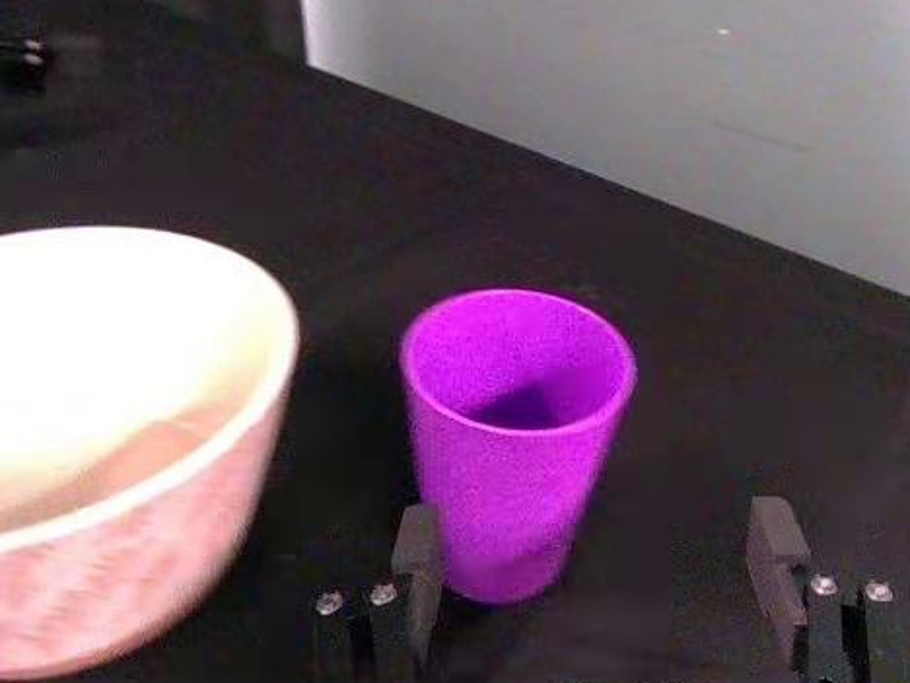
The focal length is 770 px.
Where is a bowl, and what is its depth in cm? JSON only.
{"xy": [109, 364], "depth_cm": 26.5}
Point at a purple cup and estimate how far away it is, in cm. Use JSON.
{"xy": [520, 378], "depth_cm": 24.9}
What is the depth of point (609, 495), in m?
0.290
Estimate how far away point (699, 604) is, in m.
0.258
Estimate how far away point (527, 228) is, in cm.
44.3
